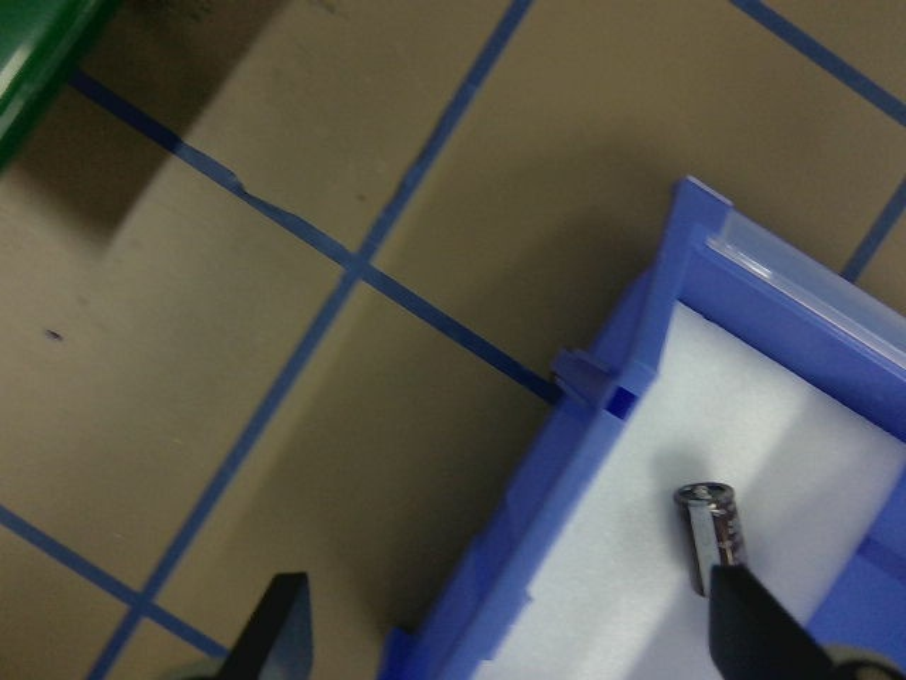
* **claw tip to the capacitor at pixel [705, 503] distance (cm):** 24.0
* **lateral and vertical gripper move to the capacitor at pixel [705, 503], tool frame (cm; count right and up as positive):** (12.5, -5.1)
